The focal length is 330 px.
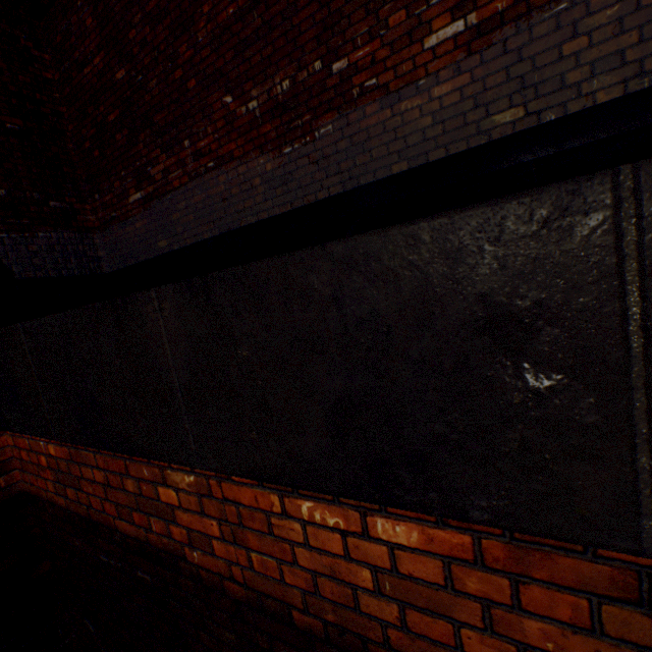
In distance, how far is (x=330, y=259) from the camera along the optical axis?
0.78m

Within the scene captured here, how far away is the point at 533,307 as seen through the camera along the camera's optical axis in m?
0.60

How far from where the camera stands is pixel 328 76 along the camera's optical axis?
298 cm

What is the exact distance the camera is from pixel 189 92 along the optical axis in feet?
12.4

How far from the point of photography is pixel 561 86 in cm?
223

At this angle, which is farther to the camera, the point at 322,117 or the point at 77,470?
the point at 322,117

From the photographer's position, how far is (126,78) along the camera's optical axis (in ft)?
13.9

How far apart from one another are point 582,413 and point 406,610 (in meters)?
0.82

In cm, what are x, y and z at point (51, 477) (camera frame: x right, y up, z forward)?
(-188, -103, 223)

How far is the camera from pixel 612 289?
542 mm

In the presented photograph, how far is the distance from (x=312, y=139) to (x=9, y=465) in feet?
12.3

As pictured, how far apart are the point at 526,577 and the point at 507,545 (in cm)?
8

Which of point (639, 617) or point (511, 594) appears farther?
point (511, 594)

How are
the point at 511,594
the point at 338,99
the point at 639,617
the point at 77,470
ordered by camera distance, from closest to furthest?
the point at 639,617, the point at 511,594, the point at 77,470, the point at 338,99

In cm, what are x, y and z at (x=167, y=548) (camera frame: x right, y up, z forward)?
(-79, -111, 163)

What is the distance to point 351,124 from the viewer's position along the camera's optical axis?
297 cm

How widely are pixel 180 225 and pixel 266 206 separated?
1458mm

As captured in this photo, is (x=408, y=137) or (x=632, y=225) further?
(x=408, y=137)

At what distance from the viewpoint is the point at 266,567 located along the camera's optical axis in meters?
1.27

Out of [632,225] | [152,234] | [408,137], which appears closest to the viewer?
[632,225]

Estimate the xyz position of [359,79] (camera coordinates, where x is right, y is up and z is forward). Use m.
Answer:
(0.29, 2.16, 2.86)

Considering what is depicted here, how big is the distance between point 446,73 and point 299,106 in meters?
1.38

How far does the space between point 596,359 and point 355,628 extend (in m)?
1.16
